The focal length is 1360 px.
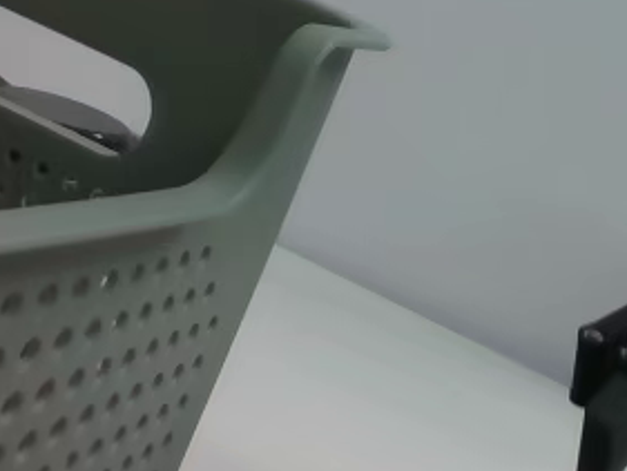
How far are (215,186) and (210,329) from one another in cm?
5.8

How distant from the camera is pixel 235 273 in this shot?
0.32m

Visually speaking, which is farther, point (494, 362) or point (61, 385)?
point (494, 362)

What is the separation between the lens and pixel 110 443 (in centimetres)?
29.1

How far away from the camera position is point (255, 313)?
0.73 meters

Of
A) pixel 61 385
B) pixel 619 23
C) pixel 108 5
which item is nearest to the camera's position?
pixel 61 385

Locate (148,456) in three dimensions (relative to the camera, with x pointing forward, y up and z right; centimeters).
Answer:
(32.0, -5.0, -3.7)

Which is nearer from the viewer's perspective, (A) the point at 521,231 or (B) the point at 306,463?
(B) the point at 306,463

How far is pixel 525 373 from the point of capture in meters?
0.81

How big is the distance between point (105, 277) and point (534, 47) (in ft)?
1.99

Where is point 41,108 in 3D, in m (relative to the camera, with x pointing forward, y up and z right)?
(0.448, 0.041, -0.087)

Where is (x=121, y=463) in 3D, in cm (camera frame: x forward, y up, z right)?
(30.3, -4.9, -4.1)

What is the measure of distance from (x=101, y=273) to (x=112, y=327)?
0.066 ft

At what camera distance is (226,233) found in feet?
0.98

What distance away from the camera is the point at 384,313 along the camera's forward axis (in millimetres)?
819

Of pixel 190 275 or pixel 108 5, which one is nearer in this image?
pixel 190 275

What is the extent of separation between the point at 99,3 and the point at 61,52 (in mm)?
336

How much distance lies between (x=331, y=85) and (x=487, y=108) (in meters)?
0.54

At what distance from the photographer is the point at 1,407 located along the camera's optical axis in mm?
238

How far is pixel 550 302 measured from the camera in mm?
844

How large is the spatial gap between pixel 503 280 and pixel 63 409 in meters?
0.61

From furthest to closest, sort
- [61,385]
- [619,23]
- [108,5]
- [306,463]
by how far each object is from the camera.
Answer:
1. [619,23]
2. [306,463]
3. [108,5]
4. [61,385]

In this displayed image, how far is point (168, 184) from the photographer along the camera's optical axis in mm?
383
